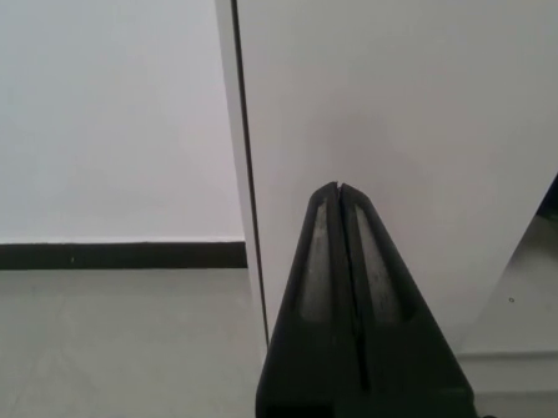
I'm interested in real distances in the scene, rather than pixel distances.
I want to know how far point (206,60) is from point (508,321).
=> It comes to 58.3 centimetres.
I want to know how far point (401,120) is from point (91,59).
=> It comes to 47.3 centimetres.
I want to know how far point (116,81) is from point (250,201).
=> It comes to 38.7 centimetres.
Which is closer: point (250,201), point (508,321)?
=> Should be point (250,201).
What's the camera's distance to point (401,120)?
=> The camera is 29.0 centimetres from point (401,120).
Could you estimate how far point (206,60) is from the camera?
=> That's 57.4 centimetres.
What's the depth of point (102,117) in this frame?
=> 64.4 centimetres, roughly.
